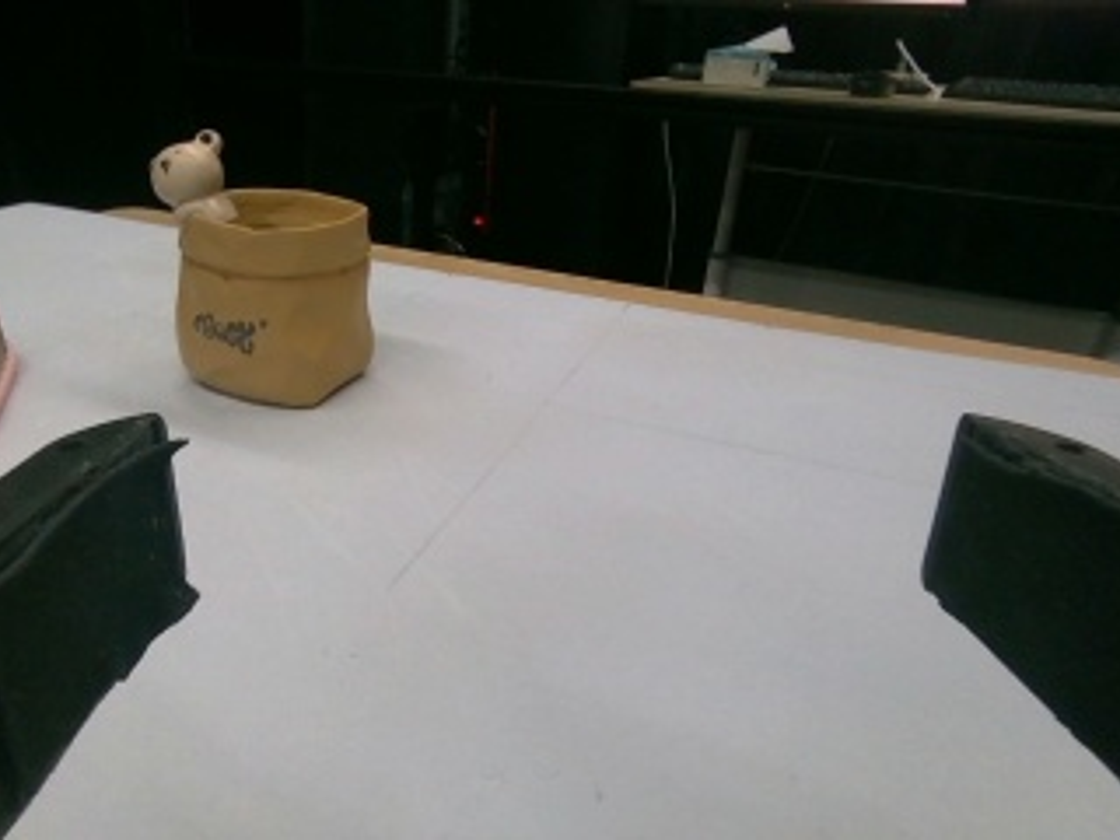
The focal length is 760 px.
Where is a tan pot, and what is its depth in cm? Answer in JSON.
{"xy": [274, 267], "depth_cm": 29.5}
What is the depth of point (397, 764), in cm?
17.3
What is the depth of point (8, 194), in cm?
134.5
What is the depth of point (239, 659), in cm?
19.9
